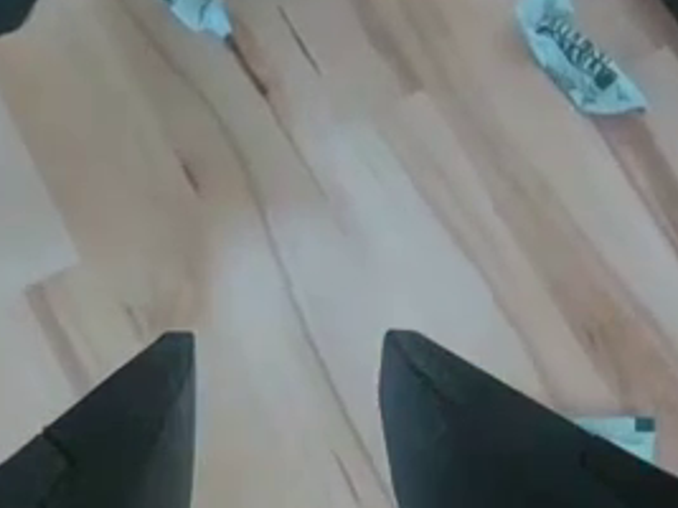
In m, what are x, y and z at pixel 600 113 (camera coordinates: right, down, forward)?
(0.087, -0.048, 0.294)

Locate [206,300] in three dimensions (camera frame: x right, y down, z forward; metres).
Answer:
(-0.043, 0.015, 0.263)

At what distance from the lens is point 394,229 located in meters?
0.279

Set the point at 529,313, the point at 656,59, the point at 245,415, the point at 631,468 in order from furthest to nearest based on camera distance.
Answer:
the point at 656,59 → the point at 529,313 → the point at 245,415 → the point at 631,468

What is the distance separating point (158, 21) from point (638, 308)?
187 millimetres

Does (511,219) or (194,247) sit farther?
(511,219)

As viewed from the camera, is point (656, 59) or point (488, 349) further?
point (656, 59)

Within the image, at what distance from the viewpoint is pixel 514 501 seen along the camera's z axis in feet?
0.241

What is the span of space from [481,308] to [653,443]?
66 millimetres

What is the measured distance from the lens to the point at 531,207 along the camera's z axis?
28.9 centimetres

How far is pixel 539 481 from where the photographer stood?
0.230 feet

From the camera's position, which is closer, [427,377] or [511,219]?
[427,377]

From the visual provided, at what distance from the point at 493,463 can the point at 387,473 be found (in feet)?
0.632

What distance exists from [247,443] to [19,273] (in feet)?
0.297

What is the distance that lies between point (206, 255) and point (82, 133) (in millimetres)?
59

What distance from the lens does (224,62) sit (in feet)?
0.916

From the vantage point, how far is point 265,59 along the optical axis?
0.926ft

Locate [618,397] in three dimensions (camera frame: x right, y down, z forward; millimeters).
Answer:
(87, 45, 281)

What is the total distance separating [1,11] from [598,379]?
21.4 cm

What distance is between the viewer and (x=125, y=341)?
25.5cm

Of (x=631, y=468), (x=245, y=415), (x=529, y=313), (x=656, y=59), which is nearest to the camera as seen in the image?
(x=631, y=468)

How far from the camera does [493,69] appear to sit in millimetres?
296

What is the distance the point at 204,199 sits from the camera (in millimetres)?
269
